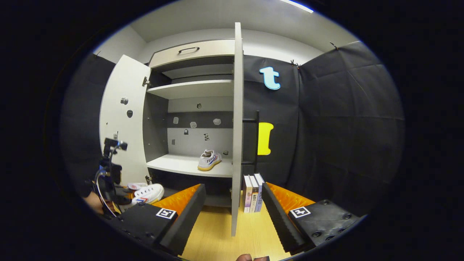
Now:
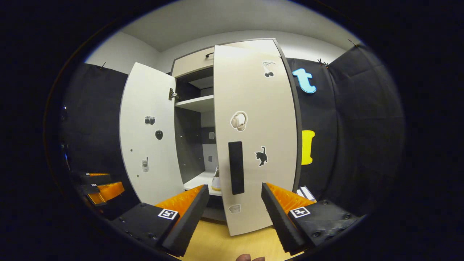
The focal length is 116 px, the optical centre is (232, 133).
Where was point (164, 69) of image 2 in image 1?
[143, 60]
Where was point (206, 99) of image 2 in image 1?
[171, 87]
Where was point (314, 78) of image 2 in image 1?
[281, 77]
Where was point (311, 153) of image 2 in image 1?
[269, 145]
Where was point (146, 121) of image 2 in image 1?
[121, 101]
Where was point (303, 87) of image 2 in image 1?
[267, 83]
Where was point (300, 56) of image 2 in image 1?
[273, 56]
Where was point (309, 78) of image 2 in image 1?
[275, 76]
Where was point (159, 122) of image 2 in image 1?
[132, 104]
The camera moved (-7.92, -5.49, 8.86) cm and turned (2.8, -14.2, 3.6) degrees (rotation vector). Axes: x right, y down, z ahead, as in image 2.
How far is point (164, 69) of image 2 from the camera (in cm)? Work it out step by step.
Match in image 1: (143, 60)
Lens distortion: too large to triangulate
Depth: about 100.7 cm
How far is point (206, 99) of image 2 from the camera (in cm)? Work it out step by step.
Match in image 1: (171, 87)
Lens distortion: too large to triangulate
Depth: about 43.8 cm
